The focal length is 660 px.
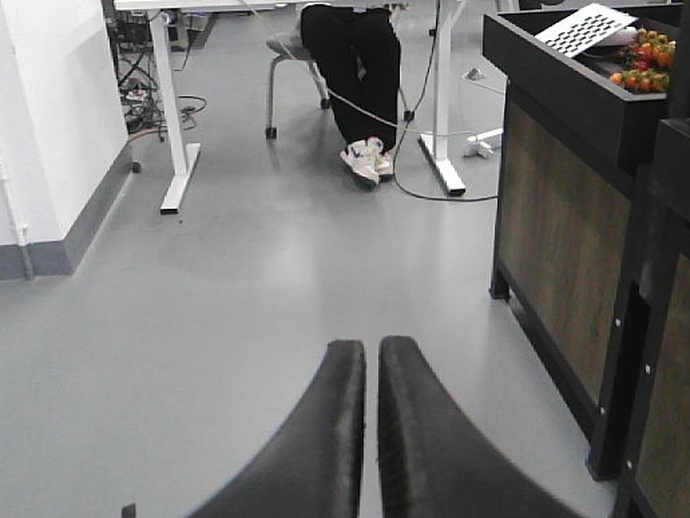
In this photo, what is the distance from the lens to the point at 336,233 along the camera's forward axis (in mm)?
2261

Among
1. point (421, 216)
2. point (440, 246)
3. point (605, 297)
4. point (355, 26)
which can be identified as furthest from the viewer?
point (355, 26)

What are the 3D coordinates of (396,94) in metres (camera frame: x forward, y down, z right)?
(2.686, -0.677, 0.210)

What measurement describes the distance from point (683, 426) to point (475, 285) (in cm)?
100.6

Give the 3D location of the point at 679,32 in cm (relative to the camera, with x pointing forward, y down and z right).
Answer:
(87.6, -30.7, 45.4)

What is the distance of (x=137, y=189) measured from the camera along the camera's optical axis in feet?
8.755

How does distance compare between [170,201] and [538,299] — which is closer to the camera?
[538,299]

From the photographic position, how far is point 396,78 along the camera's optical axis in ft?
8.756

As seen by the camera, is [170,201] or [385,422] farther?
[170,201]

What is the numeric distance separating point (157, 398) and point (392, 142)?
59.98 inches

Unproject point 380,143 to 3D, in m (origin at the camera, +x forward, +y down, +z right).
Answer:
(2.650, -0.465, 0.142)

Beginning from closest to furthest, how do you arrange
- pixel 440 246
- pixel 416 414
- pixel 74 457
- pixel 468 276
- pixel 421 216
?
pixel 416 414, pixel 74 457, pixel 468 276, pixel 440 246, pixel 421 216

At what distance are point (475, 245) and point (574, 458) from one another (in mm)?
908

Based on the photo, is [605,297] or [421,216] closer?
[605,297]

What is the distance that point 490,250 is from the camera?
211.7 centimetres

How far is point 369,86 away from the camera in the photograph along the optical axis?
2.647m

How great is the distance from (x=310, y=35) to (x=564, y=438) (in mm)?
1914

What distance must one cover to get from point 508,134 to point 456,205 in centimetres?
82.8

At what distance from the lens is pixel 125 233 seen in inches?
91.72

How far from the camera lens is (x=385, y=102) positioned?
2.666 metres

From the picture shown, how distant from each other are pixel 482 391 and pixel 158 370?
781 mm

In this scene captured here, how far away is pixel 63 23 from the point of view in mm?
2174

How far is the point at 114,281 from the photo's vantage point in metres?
2.043
